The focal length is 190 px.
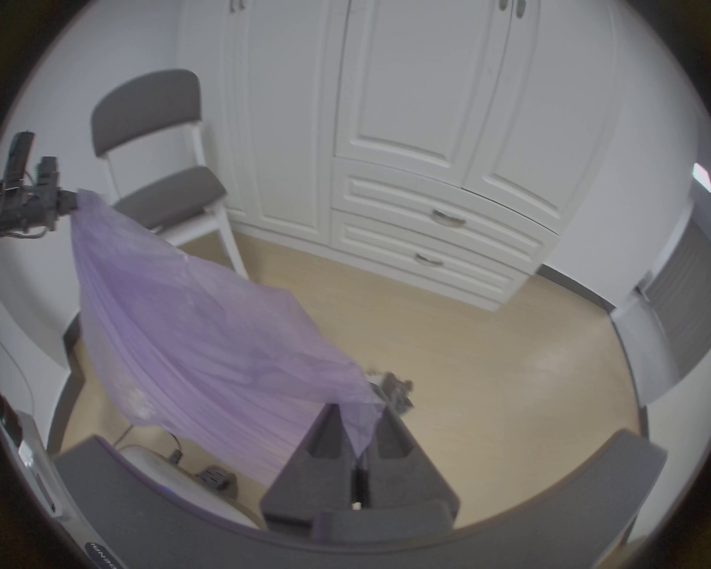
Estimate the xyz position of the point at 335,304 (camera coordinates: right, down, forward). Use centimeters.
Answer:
(-7.4, 7.4, 71.4)

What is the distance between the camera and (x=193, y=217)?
13.17 inches

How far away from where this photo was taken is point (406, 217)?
1.992 ft

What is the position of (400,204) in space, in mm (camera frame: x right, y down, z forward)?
(146, -258, 580)

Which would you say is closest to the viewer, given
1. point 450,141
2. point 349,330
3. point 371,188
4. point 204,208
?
point 204,208

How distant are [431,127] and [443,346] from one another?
69.2 cm

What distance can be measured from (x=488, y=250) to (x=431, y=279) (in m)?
0.256

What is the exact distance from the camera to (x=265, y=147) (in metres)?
0.561

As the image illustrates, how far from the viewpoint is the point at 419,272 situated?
2.472ft

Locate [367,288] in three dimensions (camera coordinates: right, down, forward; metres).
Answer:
(0.049, 0.016, 0.787)

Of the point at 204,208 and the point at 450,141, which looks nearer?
the point at 204,208

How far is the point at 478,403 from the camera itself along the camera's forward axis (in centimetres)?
50.1

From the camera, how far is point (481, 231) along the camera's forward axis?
54.3 cm

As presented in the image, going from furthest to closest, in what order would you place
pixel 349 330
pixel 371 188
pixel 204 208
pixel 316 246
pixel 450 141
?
pixel 316 246 → pixel 349 330 → pixel 371 188 → pixel 450 141 → pixel 204 208

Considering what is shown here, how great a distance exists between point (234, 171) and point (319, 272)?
1.909ft

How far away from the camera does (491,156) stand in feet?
1.294

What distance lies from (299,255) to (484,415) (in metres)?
0.972

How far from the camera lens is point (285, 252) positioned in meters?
0.877

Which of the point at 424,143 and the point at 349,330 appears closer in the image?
the point at 424,143

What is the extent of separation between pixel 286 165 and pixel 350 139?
0.840 ft

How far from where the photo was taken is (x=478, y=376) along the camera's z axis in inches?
22.28

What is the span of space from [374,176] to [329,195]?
0.178m

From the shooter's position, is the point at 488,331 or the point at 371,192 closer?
the point at 371,192
